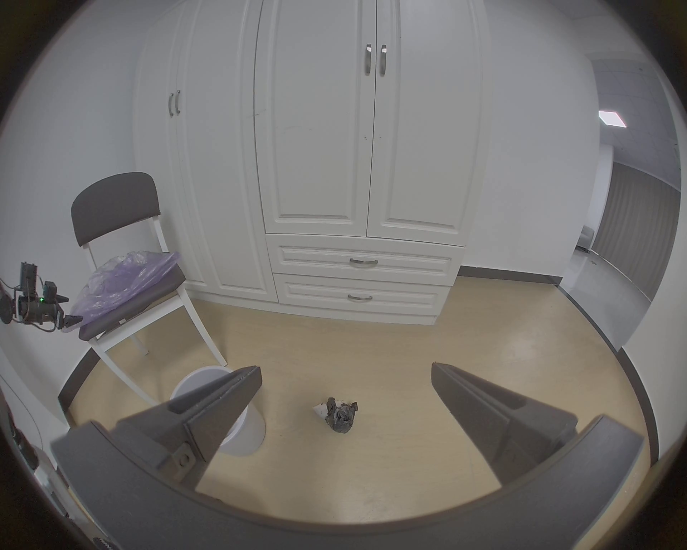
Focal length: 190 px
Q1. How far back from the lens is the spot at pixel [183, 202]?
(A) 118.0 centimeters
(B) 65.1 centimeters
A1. B

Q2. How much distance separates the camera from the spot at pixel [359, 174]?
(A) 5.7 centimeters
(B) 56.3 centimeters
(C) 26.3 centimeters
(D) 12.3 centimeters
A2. B

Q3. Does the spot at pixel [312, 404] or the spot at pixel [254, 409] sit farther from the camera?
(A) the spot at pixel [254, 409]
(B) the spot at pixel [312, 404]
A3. B

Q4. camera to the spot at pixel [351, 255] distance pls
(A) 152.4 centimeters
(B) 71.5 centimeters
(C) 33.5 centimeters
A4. B

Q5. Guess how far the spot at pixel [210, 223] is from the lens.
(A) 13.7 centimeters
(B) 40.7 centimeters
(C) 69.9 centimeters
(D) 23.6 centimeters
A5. C

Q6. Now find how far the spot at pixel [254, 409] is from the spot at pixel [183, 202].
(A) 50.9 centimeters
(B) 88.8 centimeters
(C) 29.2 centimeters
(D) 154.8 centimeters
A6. B

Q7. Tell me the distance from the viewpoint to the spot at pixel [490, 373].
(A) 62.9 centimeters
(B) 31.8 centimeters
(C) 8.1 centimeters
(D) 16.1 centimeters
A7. A

